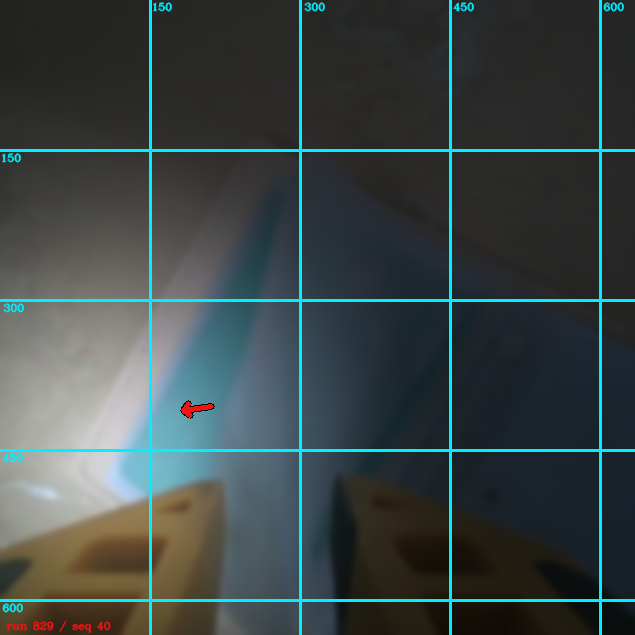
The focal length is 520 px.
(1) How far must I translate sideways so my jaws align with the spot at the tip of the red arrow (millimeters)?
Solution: The arm's lateral step to align the jaws with the spot at the tip of the red arrow is 27 mm left.
